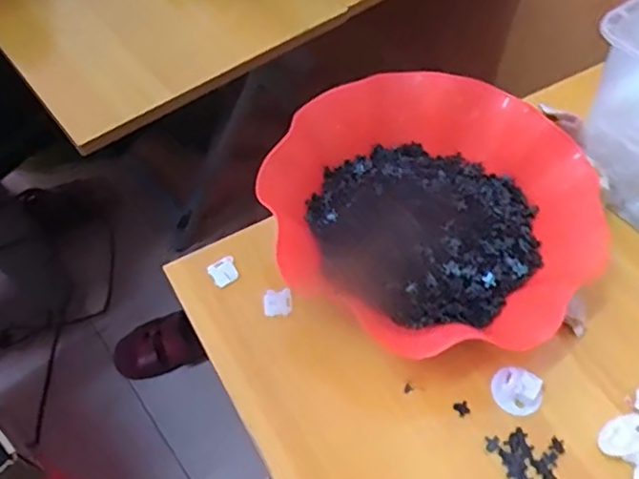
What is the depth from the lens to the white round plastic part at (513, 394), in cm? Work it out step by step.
Edge pixels: (490, 390), (542, 390)
Actual size parallel to the image plane ≈ 3.5 cm
Size in the image = 542 - 490 = 52 px
Focal length ≈ 620 px
Depth = focal length × actual size / size in the image = 620 × 3.5 / 52 = 41.7 cm
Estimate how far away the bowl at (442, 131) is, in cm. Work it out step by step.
Edge pixels: (256, 197), (600, 197)
Actual size parallel to the image plane ≈ 24.9 cm
Size in the image = 600 - 256 = 344 px
Depth = focal length × actual size / size in the image = 620 × 24.9 / 344 = 44.9 cm
